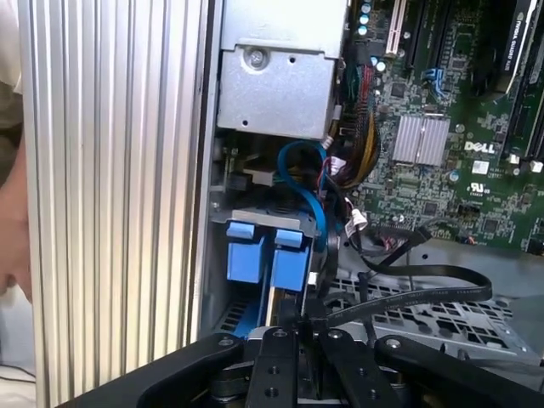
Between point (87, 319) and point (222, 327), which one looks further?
point (87, 319)

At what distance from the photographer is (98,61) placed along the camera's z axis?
0.37m

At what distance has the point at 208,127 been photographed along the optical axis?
19.2cm

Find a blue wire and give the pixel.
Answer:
(313,201)

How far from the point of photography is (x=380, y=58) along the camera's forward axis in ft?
0.98

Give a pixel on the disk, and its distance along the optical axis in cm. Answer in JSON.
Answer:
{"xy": [293, 258], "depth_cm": 21.4}

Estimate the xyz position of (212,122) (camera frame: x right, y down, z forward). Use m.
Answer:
(-0.034, -0.049, 0.193)

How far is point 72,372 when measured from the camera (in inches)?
18.40

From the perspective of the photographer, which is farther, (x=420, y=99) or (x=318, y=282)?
(x=420, y=99)

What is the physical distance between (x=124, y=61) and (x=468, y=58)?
34.3cm

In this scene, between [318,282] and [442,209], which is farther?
[442,209]

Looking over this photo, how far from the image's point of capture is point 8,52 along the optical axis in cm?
41.2

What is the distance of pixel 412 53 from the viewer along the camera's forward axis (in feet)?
0.95

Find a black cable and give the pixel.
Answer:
(442, 293)

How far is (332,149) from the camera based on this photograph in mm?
319

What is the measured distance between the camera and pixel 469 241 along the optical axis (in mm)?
312

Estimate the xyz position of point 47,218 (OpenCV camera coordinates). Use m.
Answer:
(-0.283, 0.014, 0.417)

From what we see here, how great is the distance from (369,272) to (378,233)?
42 mm

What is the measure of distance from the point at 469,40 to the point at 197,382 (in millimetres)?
335

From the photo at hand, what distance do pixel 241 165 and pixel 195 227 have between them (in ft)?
0.20
